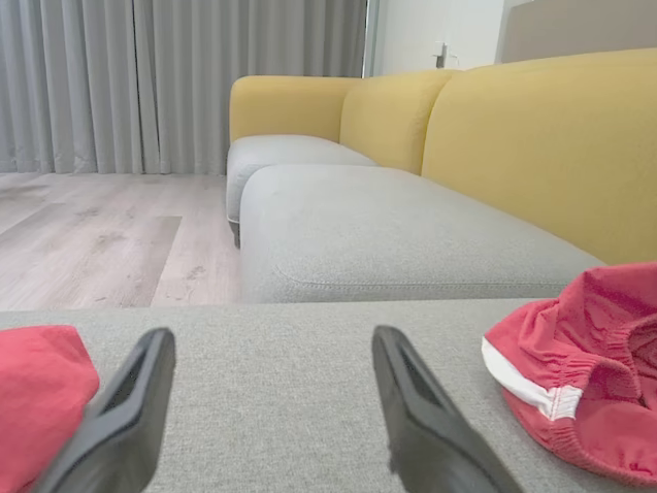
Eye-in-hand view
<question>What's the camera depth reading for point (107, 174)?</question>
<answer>11.5 ft</answer>
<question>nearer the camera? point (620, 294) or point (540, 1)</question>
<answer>point (620, 294)</answer>
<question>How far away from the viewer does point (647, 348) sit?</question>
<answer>1.1 ft</answer>
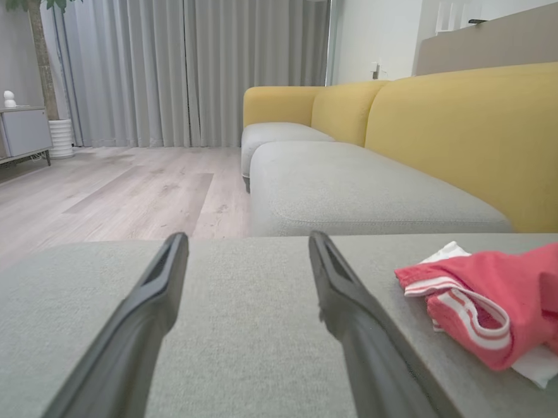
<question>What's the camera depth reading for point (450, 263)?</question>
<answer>0.9 ft</answer>
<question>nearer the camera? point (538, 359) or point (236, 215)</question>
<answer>point (538, 359)</answer>
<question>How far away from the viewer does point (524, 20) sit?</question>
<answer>3.7 ft</answer>
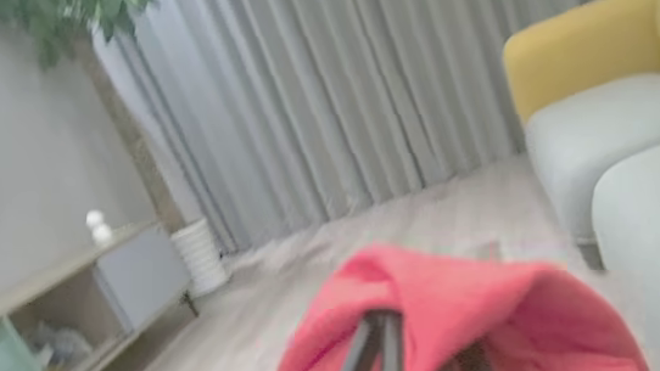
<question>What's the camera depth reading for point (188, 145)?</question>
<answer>12.6 ft</answer>
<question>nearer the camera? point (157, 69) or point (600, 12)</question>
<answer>point (600, 12)</answer>
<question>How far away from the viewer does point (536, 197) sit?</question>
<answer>8.1 ft</answer>
